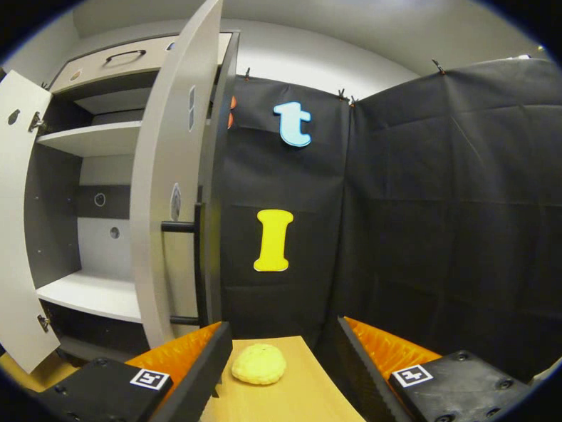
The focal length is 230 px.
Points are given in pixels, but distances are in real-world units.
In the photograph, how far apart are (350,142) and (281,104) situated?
441 mm

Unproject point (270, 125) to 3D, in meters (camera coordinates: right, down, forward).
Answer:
(-0.051, -0.475, 1.050)

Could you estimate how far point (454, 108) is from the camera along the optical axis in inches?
24.37

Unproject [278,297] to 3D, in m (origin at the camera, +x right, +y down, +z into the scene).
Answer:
(-0.014, 0.488, 1.061)

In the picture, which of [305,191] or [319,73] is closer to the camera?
[305,191]

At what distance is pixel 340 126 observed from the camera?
46.84 inches

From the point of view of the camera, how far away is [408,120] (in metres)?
0.830

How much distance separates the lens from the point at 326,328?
3.708 feet

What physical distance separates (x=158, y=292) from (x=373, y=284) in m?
0.974

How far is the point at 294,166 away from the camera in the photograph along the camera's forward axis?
1.088 meters

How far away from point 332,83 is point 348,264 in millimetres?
1252

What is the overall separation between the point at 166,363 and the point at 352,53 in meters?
2.488

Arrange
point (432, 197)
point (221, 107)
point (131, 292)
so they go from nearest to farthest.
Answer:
point (221, 107) < point (131, 292) < point (432, 197)

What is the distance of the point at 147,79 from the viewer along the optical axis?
15.69 inches

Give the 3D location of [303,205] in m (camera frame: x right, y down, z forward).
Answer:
(0.111, -0.030, 1.101)

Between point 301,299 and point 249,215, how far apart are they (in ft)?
1.840

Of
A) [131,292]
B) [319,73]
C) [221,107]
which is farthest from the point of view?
[319,73]

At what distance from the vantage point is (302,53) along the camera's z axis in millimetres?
1311

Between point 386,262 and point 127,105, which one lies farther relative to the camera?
point 386,262

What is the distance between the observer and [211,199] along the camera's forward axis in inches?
15.29

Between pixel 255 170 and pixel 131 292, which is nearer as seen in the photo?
pixel 131 292

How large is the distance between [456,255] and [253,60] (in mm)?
1545

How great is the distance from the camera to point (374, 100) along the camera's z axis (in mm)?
1032
